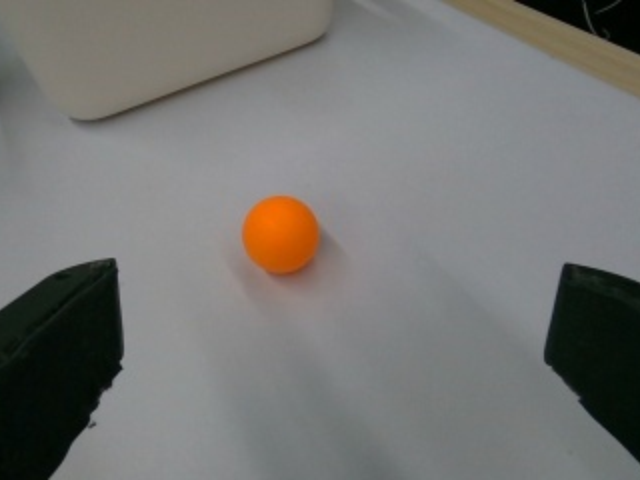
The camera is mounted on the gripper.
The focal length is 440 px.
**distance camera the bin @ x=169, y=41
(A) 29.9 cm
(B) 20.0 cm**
(A) 29.9 cm

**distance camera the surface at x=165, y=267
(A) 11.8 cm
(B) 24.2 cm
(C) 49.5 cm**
(B) 24.2 cm

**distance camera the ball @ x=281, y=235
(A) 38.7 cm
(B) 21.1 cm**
(B) 21.1 cm

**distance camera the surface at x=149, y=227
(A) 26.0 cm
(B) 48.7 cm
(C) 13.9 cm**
(A) 26.0 cm

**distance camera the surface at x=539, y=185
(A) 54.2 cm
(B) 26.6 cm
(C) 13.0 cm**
(B) 26.6 cm

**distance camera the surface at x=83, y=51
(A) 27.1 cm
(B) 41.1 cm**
(A) 27.1 cm

